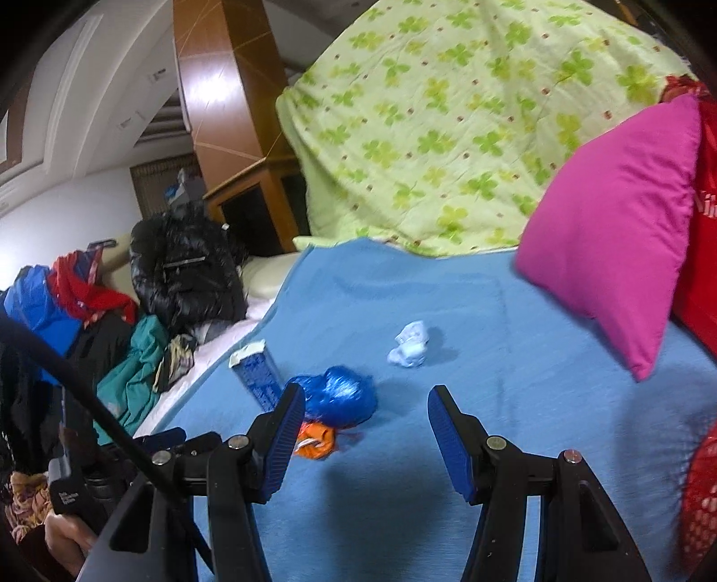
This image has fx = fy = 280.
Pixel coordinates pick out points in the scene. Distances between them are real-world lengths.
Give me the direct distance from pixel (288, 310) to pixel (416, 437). 47.1 centimetres.
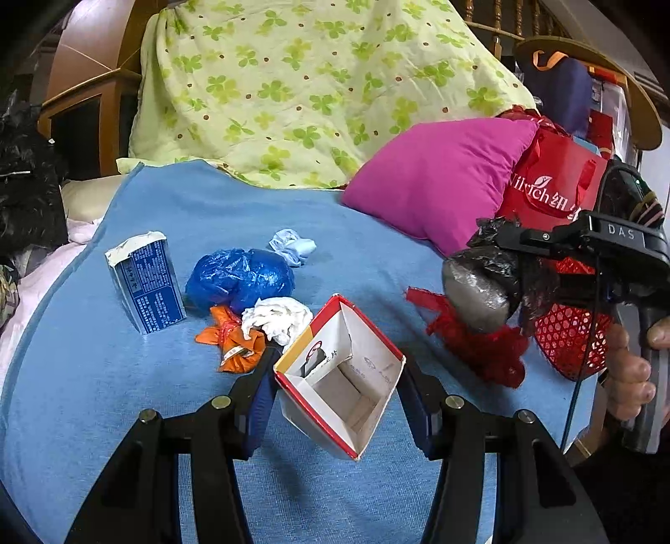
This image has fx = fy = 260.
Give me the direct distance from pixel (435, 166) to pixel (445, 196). 7.0 centimetres.
